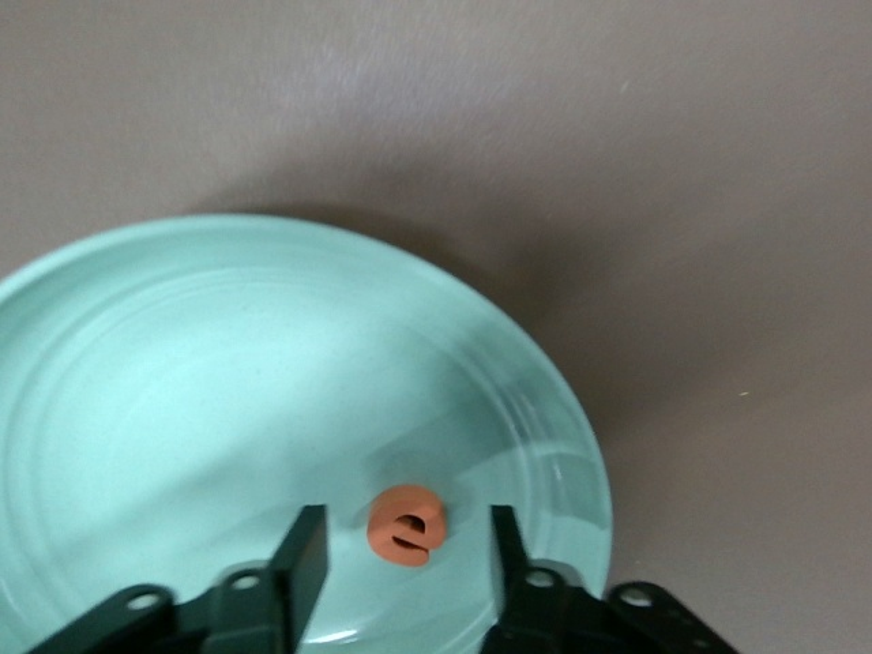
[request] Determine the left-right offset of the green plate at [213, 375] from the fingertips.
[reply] 0.052 m left or so.
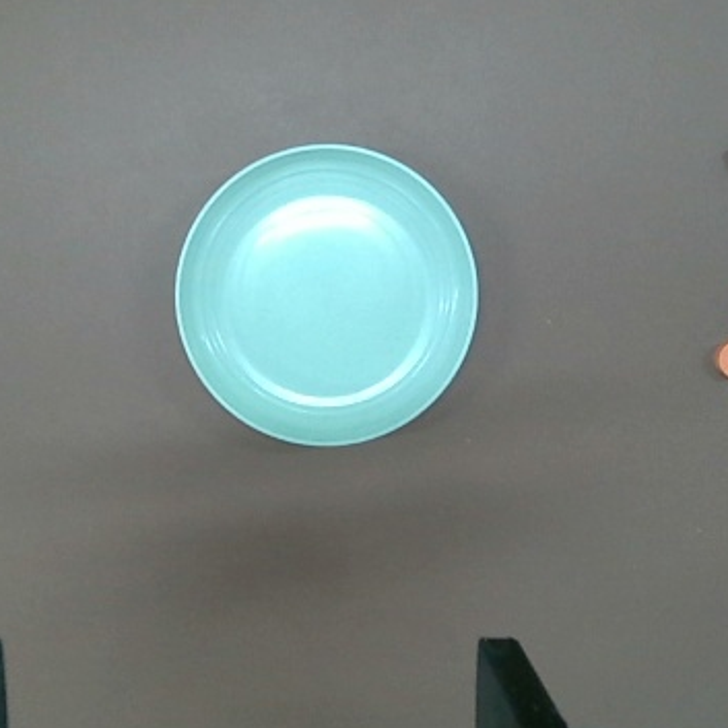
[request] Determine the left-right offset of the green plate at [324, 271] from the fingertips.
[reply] 0.031 m right or so.
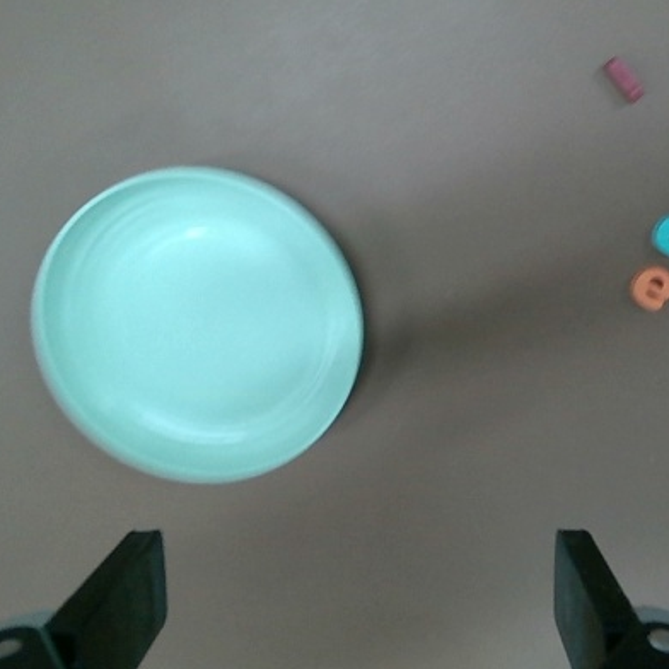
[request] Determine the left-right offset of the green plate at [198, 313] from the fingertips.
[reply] 0.118 m left or so.
